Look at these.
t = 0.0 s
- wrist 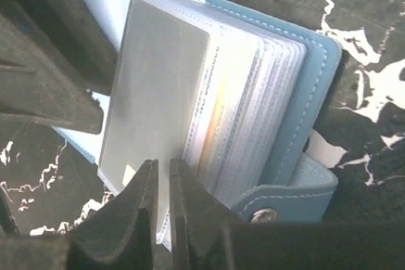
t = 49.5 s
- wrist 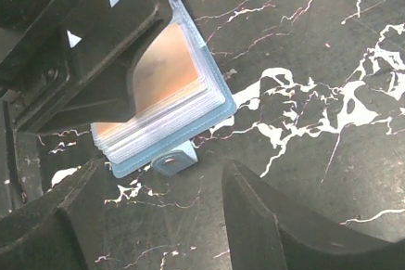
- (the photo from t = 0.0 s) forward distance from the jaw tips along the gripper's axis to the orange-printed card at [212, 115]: 0.7cm.
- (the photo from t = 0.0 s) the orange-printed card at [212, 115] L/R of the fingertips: Right.
